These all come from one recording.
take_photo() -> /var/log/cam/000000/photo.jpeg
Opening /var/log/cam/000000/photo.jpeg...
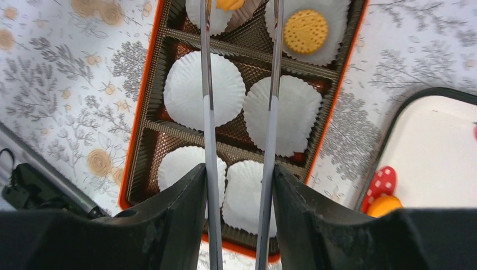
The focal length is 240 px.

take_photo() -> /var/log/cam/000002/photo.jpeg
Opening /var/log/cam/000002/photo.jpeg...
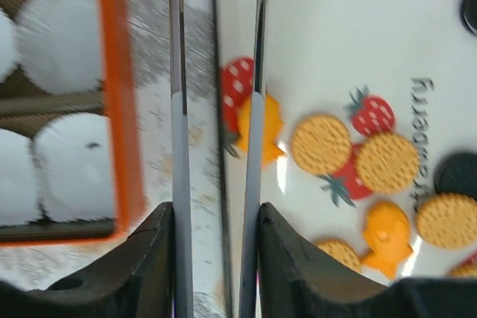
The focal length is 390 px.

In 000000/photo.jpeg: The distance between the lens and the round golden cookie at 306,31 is twenty-seven centimetres.
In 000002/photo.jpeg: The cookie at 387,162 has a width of five centimetres.
